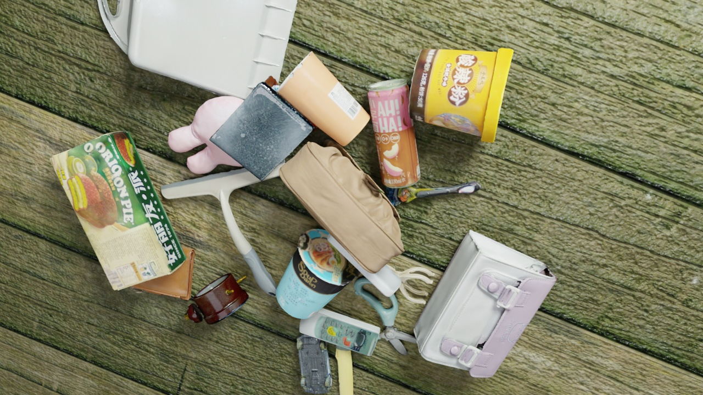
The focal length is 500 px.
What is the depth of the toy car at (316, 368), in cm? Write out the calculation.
Edges: (311, 336), (317, 394)
Real size ≈ 10.5 cm
Size in the image = √((317 - 311)² + (394 - 336)²) = 58 px
Depth = focal length · real size / size in the image = 500 · 10.5 / 58 = 90.5 cm
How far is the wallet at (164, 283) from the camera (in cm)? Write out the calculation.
Edges: (131, 286), (191, 285)
Real size ≈ 10.6 cm
Size in the image = √((191 - 131)² + (286 - 285)²) = 60 px
Depth = focal length · real size / size in the image = 500 · 10.6 / 60 = 88.3 cm
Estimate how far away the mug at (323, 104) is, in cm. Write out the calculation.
Edges: (292, 69), (358, 135)
Real size ≈ 12.9 cm
Size in the image = √((358 - 292)² + (135 - 69)²) = 93 px
Depth = focal length · real size / size in the image = 500 · 12.9 / 93 = 69.4 cm
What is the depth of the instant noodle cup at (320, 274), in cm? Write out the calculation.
Edges: (278, 303), (338, 251)
Real size ≈ 12.8 cm
Size in the image = √((338 - 278)² + (303 - 251)²) = 79 px
Depth = focal length · real size / size in the image = 500 · 12.8 / 79 = 81.0 cm
